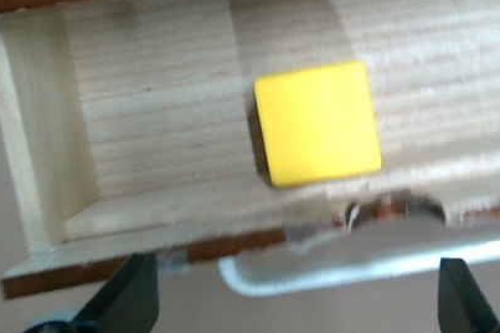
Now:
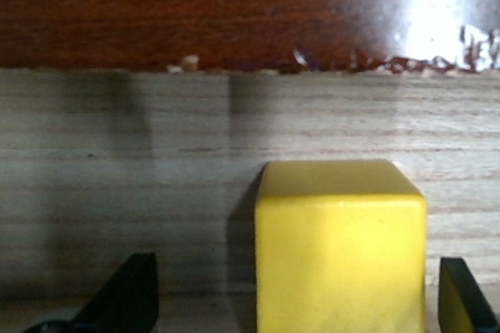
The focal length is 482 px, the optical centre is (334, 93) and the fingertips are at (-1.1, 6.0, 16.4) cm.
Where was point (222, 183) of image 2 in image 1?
[240, 94]
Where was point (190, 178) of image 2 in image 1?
[217, 94]
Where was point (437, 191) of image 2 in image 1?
[395, 79]
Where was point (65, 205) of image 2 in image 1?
[138, 126]
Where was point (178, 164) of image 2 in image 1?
[208, 86]
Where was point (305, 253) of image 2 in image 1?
[290, 109]
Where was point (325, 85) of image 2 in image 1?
[299, 12]
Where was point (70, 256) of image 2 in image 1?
[146, 161]
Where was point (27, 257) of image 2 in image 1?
[119, 165]
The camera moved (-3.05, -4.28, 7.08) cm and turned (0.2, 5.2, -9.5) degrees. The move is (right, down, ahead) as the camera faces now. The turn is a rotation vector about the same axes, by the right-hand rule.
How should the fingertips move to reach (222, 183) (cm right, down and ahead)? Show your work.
Same point in image 1: (240, 94)
Lens distortion: small
Corrected for the turn = (240, 94) rotated by (-0.2, -5.2, 9.5) degrees = (195, 76)
Parallax in y = 76 - 183 = -107 px
Pixels from centre = 76 - 93 = -17 px
Depth = (focal length * move down - pixels from centre * move ahead) / parallax = (482 * (-4.28) - (-17) * 7.08) / (-107) = (-2062.96 - (-120.36)) / (-107) = -1942.6 / (-107) = 18.2 cm
Right of the camera = (x - centre x) * depth / focal length = (222 - 334) * 18.2 / 482 = -4.2 cm
Down from the camera = (y - centre y) * depth / focal length = (183 - 93) * 18.2 / 482 = 3.4 cm
Offset = (right, down, depth) - fingertips = (-4.2, 3.4, 18.2) - (-1.1, 6.0, 16.4) = (-3.1, -2.6, 1.8) cm
Between the fingers? no
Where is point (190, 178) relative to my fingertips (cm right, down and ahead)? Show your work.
Same point in image 1: (217, 94)
Lens distortion: small
Corrected for the turn = (217, 94) rotated by (-0.2, -5.2, 9.5) degrees = (171, 72)
Parallax in y = 72 - 178 = -106 px
Pixels from centre = 72 - 93 = -21 px
Depth = (focal length * move down - pixels from centre * move ahead) / parallax = (482 * (-4.28) - (-21) * 7.08) / (-106) = (-2062.96 - (-148.68)) / (-106) = -1914.28 / (-106) = 18.1 cm
Right of the camera = (x - centre x) * depth / focal length = (190 - 334) * 18.1 / 482 = -5.4 cm
Down from the camera = (y - centre y) * depth / focal length = (178 - 93) * 18.1 / 482 = 3.2 cm
Offset = (right, down, depth) - fingertips = (-5.4, 3.2, 18.1) - (-1.1, 6.0, 16.4) = (-4.3, -2.8, 1.7) cm
Between the fingers? no
